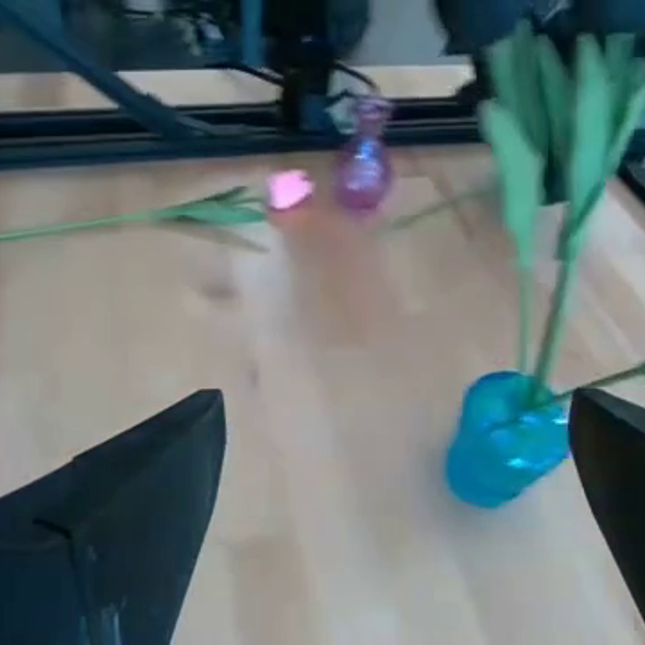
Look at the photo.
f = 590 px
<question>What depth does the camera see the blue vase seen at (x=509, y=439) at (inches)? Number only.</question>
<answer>14</answer>
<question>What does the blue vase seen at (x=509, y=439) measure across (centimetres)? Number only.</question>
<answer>6</answer>
